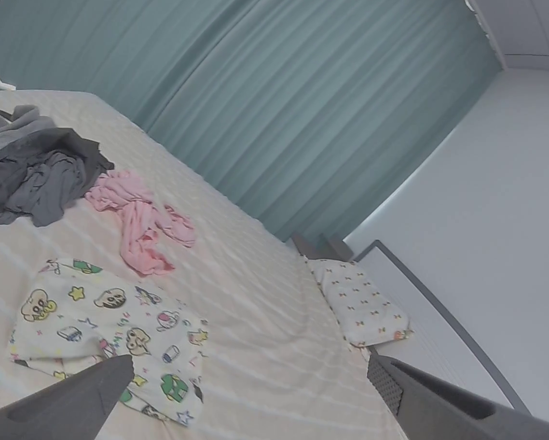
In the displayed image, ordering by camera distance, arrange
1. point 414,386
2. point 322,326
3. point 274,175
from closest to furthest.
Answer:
point 414,386
point 322,326
point 274,175

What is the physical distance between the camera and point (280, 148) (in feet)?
5.395

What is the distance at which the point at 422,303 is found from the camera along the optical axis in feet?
3.980

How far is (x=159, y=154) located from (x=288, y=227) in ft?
3.657

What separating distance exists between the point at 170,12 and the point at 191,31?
18.8 cm

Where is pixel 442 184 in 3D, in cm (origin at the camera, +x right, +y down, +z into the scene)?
(120.2, -26.4, 162.5)

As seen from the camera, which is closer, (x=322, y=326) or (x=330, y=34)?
(x=322, y=326)

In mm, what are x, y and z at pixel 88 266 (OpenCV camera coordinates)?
(-287, 69, 321)

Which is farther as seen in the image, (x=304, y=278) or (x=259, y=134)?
(x=259, y=134)

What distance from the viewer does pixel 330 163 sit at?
175.8 centimetres

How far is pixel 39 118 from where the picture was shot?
0.354m

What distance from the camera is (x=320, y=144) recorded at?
1.687 meters

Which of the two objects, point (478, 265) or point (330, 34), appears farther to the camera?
point (330, 34)

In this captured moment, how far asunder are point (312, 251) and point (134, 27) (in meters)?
1.971

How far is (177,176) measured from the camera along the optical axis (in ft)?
3.560

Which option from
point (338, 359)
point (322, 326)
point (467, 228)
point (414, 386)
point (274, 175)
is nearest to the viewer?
point (414, 386)

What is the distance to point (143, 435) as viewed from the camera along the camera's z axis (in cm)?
23.0

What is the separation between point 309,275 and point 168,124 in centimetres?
127.4

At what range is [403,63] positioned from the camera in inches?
61.52

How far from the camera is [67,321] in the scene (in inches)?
9.42

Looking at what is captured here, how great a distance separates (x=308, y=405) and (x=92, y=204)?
72.4 centimetres

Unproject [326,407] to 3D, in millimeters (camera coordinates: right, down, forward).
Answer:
(151, 502, 567)

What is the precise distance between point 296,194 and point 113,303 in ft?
5.177
